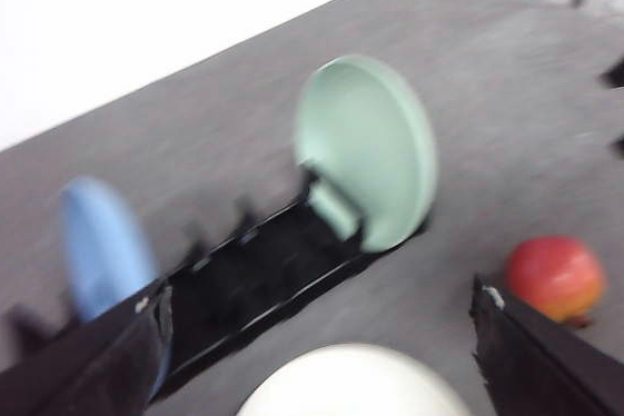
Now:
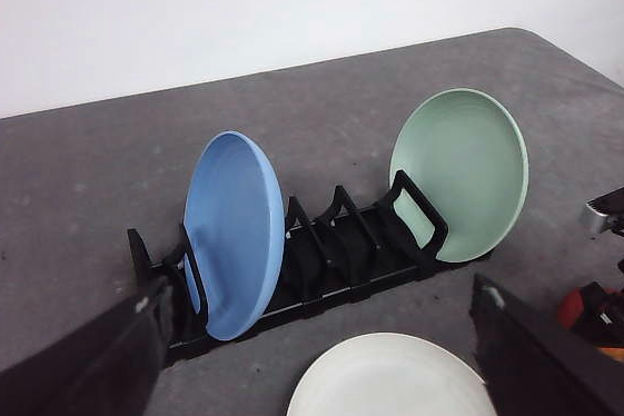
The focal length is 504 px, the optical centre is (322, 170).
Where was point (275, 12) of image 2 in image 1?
[148, 13]
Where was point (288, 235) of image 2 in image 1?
[200, 264]
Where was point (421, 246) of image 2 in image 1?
[343, 240]
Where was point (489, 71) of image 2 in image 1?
[402, 16]
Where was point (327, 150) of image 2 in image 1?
[238, 151]
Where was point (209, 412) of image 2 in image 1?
out of view
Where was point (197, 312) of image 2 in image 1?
hidden
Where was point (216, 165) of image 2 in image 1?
[85, 215]
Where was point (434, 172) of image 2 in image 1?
[345, 153]
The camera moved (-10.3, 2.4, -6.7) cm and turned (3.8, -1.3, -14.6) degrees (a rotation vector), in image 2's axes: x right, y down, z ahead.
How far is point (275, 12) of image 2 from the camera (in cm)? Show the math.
Match in image 1: (148, 13)
Lens distortion: small
With the camera's turn undone = (148, 13) rotated by (-3.8, 1.3, 14.6) degrees = (204, 14)
Disparity in x = 204 - 275 = -71 px
Pixels from centre = 204 - 322 = -118 px
Depth = (focal length · move right - pixels from centre · move ahead) / disparity = (504 · (-10.3) - (-118) · (-6.7)) / (-71) = (-5191.2 - 790.6) / (-71) = -5981.8 / (-71) = 84.3 cm
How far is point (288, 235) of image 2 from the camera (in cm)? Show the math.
Match in image 1: (200, 264)
Lens distortion: small
With the camera's turn undone = (200, 264) rotated by (-3.8, 1.3, 14.6) degrees = (186, 265)
Disparity in x = 186 - 288 = -102 px
Pixels from centre = 186 - 322 = -136 px
Depth = (focal length · move right - pixels from centre · move ahead) / disparity = (504 · (-10.3) - (-136) · (-6.7)) / (-102) = (-5191.2 - 911.2) / (-102) = -6102.4 / (-102) = 59.8 cm
